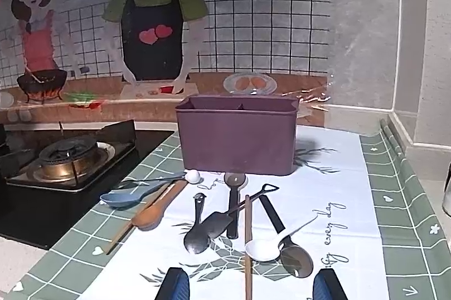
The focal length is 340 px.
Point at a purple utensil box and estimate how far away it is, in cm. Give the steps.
Position in the image: (228, 133)
Endpoints: (178, 129), (295, 136)
Apparent size = √((295 - 178)² + (136 - 129)²) = 117 px
Real size ≈ 18.3 cm
Depth = focal length · real size / apparent size = 340 · 18.3 / 117 = 53.2 cm
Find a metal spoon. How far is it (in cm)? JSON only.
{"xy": [197, 239], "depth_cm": 39.5}
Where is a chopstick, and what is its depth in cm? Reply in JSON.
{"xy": [247, 203], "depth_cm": 45.6}
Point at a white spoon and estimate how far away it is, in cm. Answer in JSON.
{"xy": [262, 251], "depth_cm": 36.7}
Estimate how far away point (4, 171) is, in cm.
51.6
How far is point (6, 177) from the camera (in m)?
0.53
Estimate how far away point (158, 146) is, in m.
0.64
